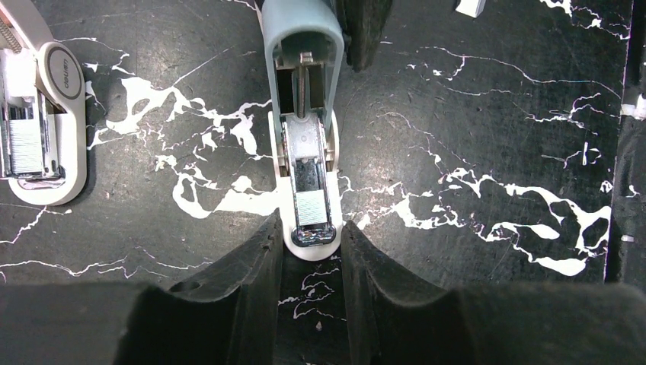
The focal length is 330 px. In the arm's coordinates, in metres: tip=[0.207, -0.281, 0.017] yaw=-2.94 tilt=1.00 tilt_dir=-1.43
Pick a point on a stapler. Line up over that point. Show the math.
Stapler: pixel (308, 175)
Going straight down, the gripper lands at: (311, 224)
Gap right in the image ≈ -0.003 m
Gap up in the image ≈ 0.020 m
Image right, in the arm's axes = (cos(yaw), sin(yaw)) = (cos(-2.94), sin(-2.94)) = (-0.980, -0.200)
Image up, in the arm's axes = (-sin(yaw), cos(yaw)) = (0.200, -0.980)
Move = gap right · image right + gap up · image up = -0.003 · (-0.980, -0.200) + 0.020 · (0.200, -0.980) = (0.007, -0.019) m
Target = tip + move = (0.207, -0.281) + (0.007, -0.019) = (0.214, -0.300) m
Length of the move = √(0.007² + (-0.019)²) = 0.02025 m
Lined up to begin with (within 0.02 m)? 0.02025 ≥ 0.02, so no
